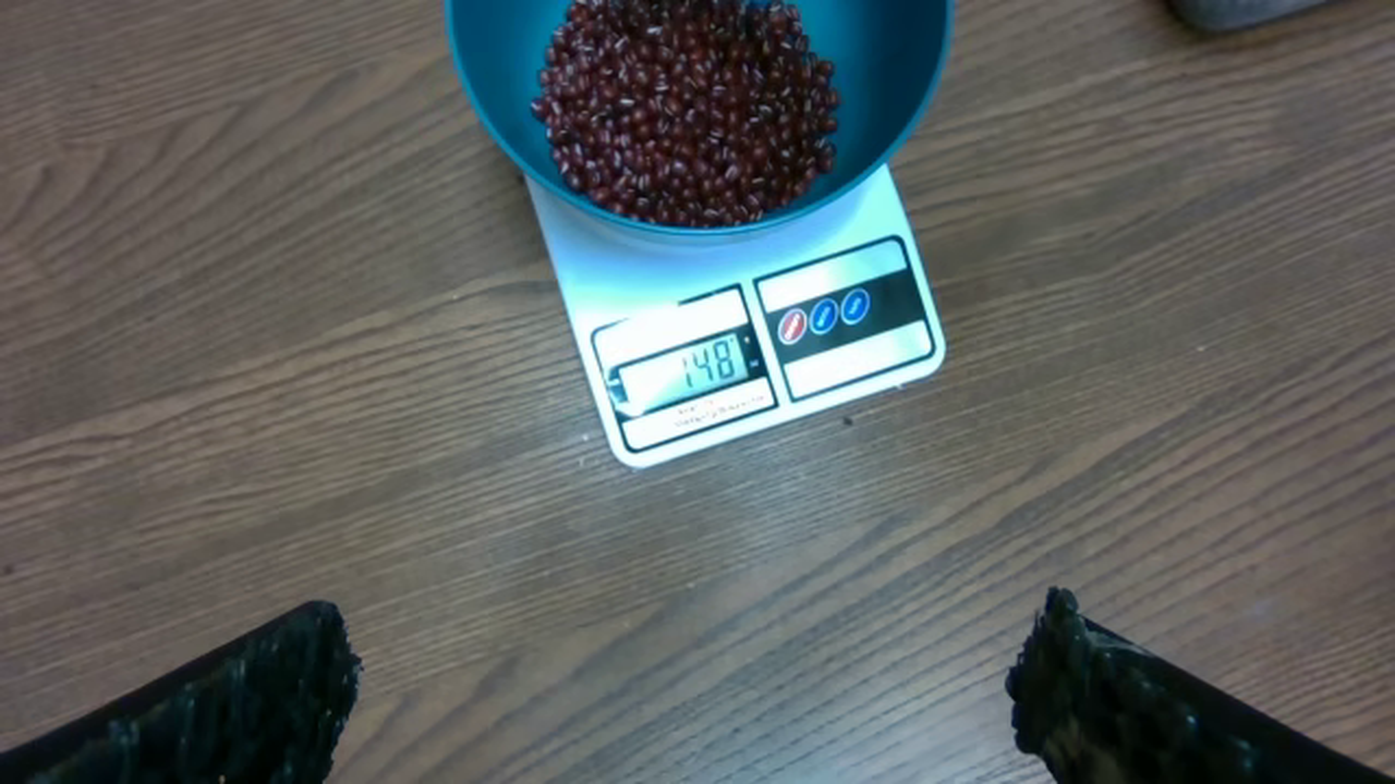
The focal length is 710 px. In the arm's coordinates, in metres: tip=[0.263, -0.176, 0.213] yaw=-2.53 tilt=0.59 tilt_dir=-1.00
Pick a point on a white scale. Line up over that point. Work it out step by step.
White scale: pixel (744, 329)
Going straight down, the gripper lands at: (681, 537)
Error right in the picture ≈ 0.026 m
Error up in the picture ≈ 0.089 m
Picture right, in the arm's axes = (cos(yaw), sin(yaw)) = (cos(-2.53), sin(-2.53)) = (-0.819, -0.574)
Picture up, in the arm's axes = (-sin(yaw), cos(yaw)) = (0.574, -0.819)
Move = error right × picture right + error up × picture up = 0.026 × (-0.819, -0.574) + 0.089 × (0.574, -0.819) = (0.030, -0.088) m
Goal = tip + move = (0.263, -0.176) + (0.030, -0.088) = (0.293, -0.264) m
Distance to move = √(0.030² + (-0.088)²) = 0.093 m
Lined up to begin with (within 0.02 m)? 0.093 ≥ 0.02, so no
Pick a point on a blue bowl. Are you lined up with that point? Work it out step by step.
Blue bowl: pixel (883, 35)
Going straight down, the gripper lands at: (681, 537)
Error right in the picture ≈ 0.076 m
Error up in the picture ≈ 0.196 m
Picture right, in the arm's axes = (cos(yaw), sin(yaw)) = (cos(-2.53), sin(-2.53)) = (-0.819, -0.574)
Picture up, in the arm's axes = (-sin(yaw), cos(yaw)) = (0.574, -0.819)
Move = error right × picture right + error up × picture up = 0.076 × (-0.819, -0.574) + 0.196 × (0.574, -0.819) = (0.050, -0.204) m
Goal = tip + move = (0.263, -0.176) + (0.050, -0.204) = (0.313, -0.380) m
Distance to move = √(0.050² + (-0.204)²) = 0.210 m
Lined up (within 0.02 m)? 0.210 ≥ 0.02, so no
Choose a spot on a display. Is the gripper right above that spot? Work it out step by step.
Display: pixel (700, 369)
Going straight down, the gripper lands at: (681, 537)
Error right in the picture ≈ 0.008 m
Error up in the picture ≈ 0.072 m
Picture right, in the arm's axes = (cos(yaw), sin(yaw)) = (cos(-2.53), sin(-2.53)) = (-0.819, -0.574)
Picture up, in the arm's axes = (-sin(yaw), cos(yaw)) = (0.574, -0.819)
Move = error right × picture right + error up × picture up = 0.008 × (-0.819, -0.574) + 0.072 × (0.574, -0.819) = (0.035, -0.064) m
Goal = tip + move = (0.263, -0.176) + (0.035, -0.064) = (0.298, -0.240) m
Distance to move = √(0.035² + (-0.064)²) = 0.073 m
Lined up (within 0.02 m)? 0.073 ≥ 0.02, so no
